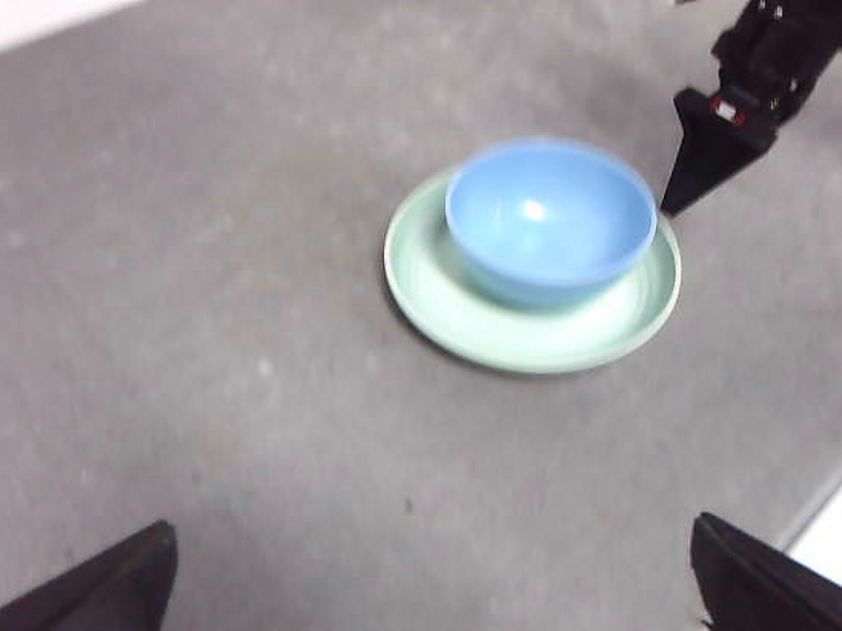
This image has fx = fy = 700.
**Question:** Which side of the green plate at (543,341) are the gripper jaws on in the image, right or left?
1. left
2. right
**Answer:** 1.

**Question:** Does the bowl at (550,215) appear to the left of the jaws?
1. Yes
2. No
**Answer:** 2.

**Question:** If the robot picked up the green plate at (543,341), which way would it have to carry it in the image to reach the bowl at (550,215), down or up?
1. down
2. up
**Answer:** 2.

